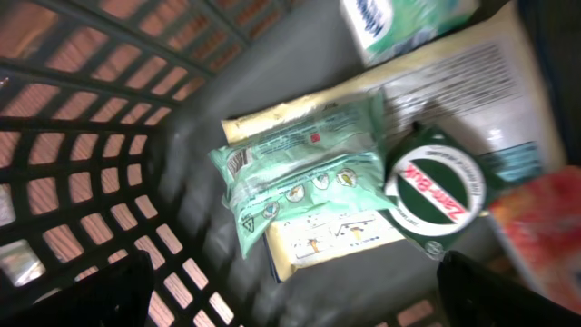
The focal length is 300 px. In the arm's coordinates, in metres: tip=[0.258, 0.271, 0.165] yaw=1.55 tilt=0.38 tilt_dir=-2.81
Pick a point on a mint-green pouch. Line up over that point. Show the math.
Mint-green pouch: at (303, 171)
Where the gripper would land: (310, 205)
Error right in the image ≈ -0.004 m
Error up in the image ≈ 0.021 m
Image right, in the arm's axes = (cos(yaw), sin(yaw)) = (cos(1.55), sin(1.55)) = (0.021, 1.000)
Image up, in the arm's axes = (-sin(yaw), cos(yaw)) = (-1.000, 0.021)
Move = error right · image right + error up · image up = -0.004 · (0.021, 1.000) + 0.021 · (-1.000, 0.021) = (-0.021, -0.004) m
Goal = tip + move = (0.258, 0.271) + (-0.021, -0.004) = (0.237, 0.267) m
Distance to move = √((-0.021)² + (-0.004)²) = 0.021 m
Lined up before the move (within 0.02 m)? 0.021 ≥ 0.02, so no
